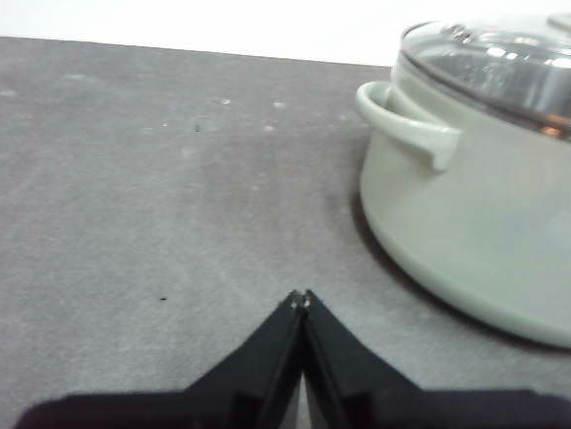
Operator: camera to the point at (565, 126) longer than camera to the pot near (490, 205)? (yes/no)
Robot: no
Operator: Now determine: the point at (258, 13) or the point at (359, 270), which is farther from the camera?
Robot: The farther one is the point at (258, 13).
Operator: what is distance between the point at (565, 126) and the pot near (490, 205)
Robot: Best guess: 0.050 m.
Operator: Estimate the camera's range to the point at (377, 76).
Robot: 0.693 m, roughly.
Operator: What's the distance between the point at (359, 270) and the point at (258, 13)?
Robot: It's about 0.520 m.
Operator: Distance of the point at (8, 354) from the lens?
Robot: Roughly 0.239 m.
Operator: Q: distance between the point at (8, 354) and the point at (405, 280)?
Robot: Straight line: 0.243 m.
